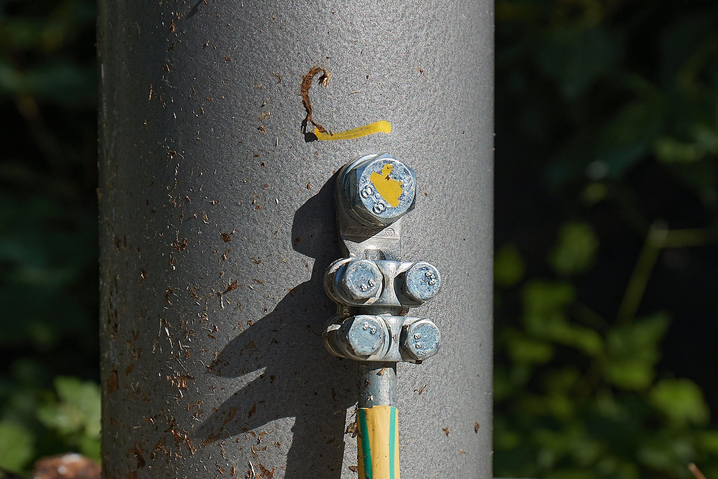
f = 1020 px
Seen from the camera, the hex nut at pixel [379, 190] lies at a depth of 251 millimetres.
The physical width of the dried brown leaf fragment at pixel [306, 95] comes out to 7 millimetres.
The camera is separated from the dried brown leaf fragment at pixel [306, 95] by 258 millimetres.
